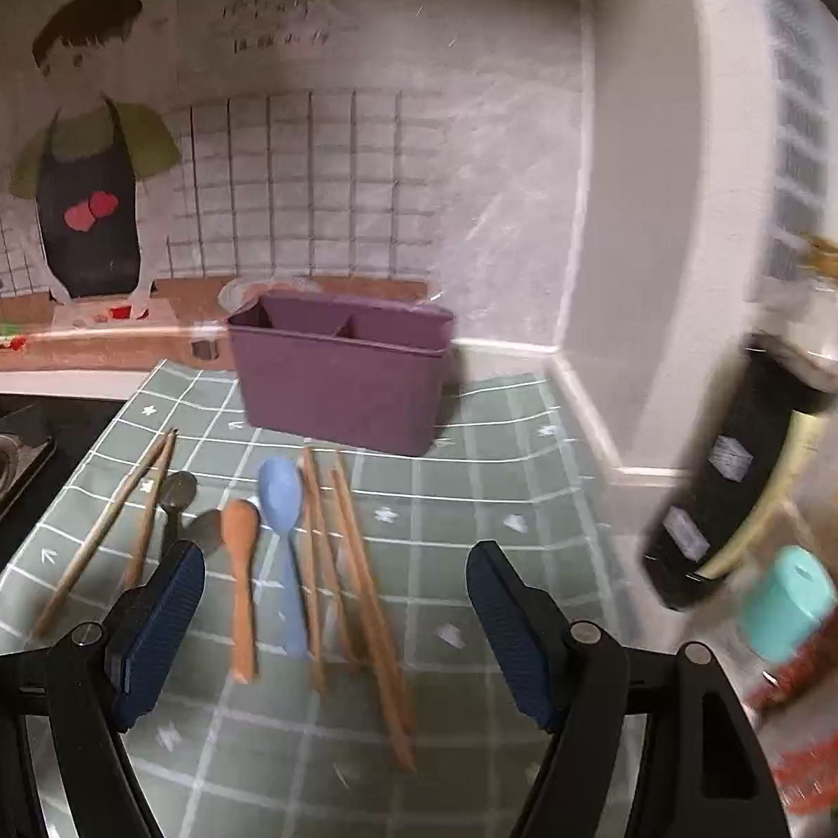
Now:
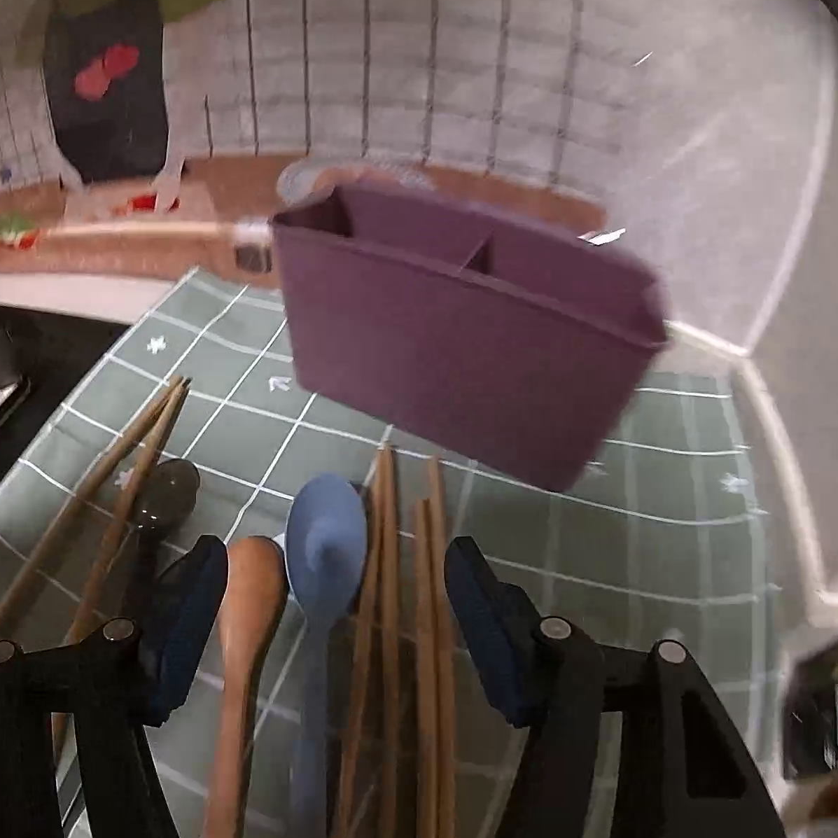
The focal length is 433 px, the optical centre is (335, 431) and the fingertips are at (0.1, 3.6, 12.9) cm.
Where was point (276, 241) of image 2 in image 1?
[227, 334]
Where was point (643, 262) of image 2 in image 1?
[445, 309]
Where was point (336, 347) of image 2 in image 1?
[270, 394]
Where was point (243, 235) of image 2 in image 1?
[198, 334]
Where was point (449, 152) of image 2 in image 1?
[326, 265]
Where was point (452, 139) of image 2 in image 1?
[327, 257]
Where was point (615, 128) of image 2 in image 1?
[428, 228]
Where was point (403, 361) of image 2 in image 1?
[309, 394]
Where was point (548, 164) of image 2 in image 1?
[387, 262]
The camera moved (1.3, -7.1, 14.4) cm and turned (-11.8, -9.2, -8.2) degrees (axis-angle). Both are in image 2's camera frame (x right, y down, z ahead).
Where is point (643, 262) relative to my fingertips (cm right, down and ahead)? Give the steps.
In image 1: (445, 309)
Lens distortion: too large to triangulate
Depth by eye ≈ 21.2 cm
Right of the camera ≈ 20.0 cm
Down from the camera ≈ -11.0 cm
From the fingertips = (right, down, depth) - fingertips = (20.0, -11.0, 21.2) - (0.1, 3.6, 12.9) = (19.9, -14.6, 8.3) cm
Between the fingers? no
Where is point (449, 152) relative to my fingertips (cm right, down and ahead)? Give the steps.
In image 1: (326, 265)
Lens distortion: too large to triangulate
Depth by eye ≈ 21.8 cm
Right of the camera ≈ 7.0 cm
Down from the camera ≈ -17.1 cm
From the fingertips = (right, down, depth) - fingertips = (7.0, -17.1, 21.8) - (0.1, 3.6, 12.9) = (6.9, -20.7, 8.9) cm
Between the fingers? no
